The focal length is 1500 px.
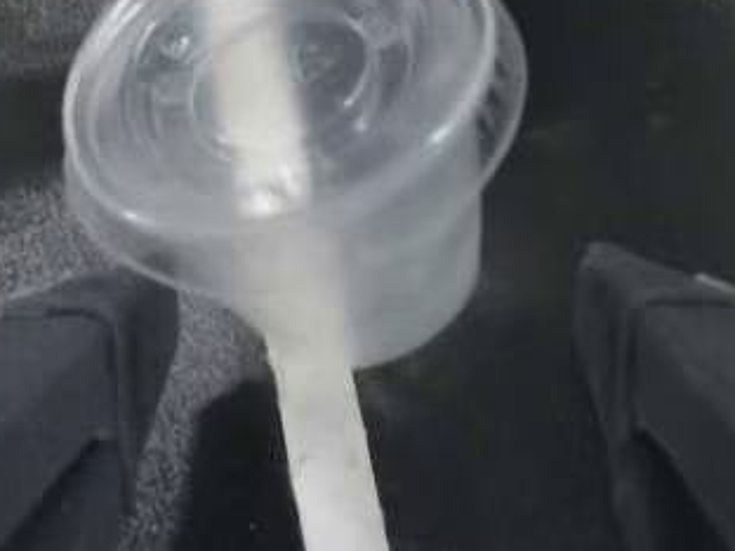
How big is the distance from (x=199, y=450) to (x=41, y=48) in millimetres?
58

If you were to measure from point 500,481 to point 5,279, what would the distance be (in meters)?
0.064

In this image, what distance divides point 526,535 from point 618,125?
0.156ft

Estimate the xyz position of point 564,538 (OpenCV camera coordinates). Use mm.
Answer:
(20, 27, 153)

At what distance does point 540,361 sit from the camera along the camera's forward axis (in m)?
0.161

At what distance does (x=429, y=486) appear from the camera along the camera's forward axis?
0.158 m

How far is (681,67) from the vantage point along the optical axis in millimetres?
170

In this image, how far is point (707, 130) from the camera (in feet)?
0.547

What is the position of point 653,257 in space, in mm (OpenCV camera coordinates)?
(31, -2, 162)

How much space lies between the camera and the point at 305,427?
0.163 meters

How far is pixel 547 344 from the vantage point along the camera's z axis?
6.34 inches

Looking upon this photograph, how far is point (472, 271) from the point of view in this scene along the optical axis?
6.29 inches

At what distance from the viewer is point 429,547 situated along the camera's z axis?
15.5cm

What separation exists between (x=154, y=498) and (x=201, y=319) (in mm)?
21

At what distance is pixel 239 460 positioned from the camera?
0.163 meters

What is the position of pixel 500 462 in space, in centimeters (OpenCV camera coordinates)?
(1.4, 2.0, 15.7)
